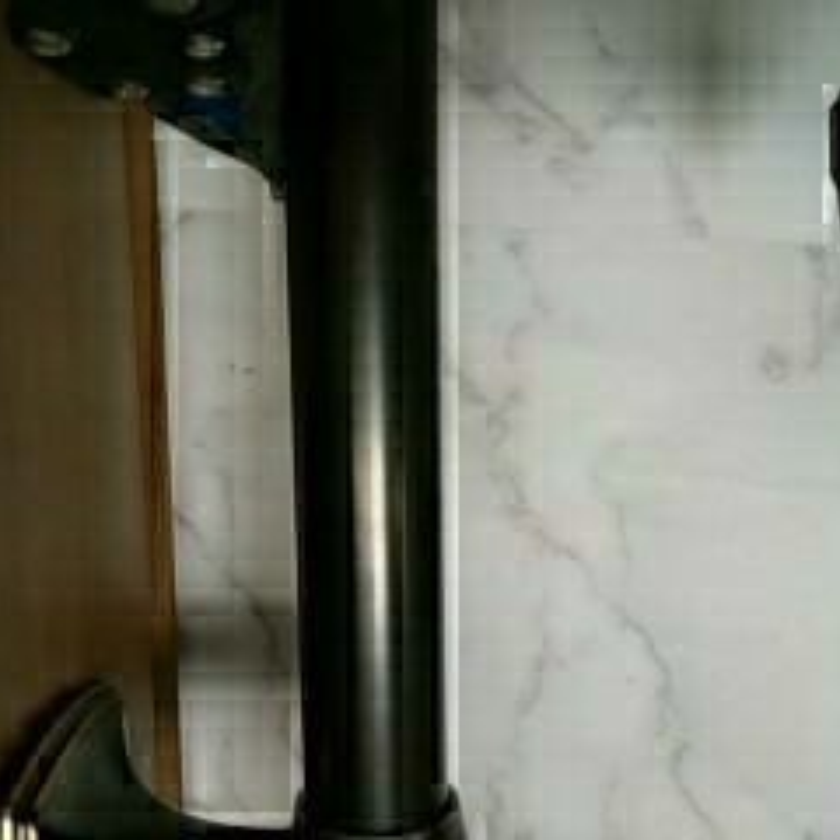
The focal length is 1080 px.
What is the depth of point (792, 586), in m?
0.228
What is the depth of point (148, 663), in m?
0.220
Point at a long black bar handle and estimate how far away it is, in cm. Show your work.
Pixel: (365, 421)
Opposite edges: (295, 420), (435, 416)
Apparent size = √((435 − 295)² + (420 − 416)²) = 140 px
Physical size ≈ 2.0 cm
Distance = focal length × physical size ÷ apparent size = 1080 × 2.0 ÷ 140 = 15.4 cm
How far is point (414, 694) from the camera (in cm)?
15.5
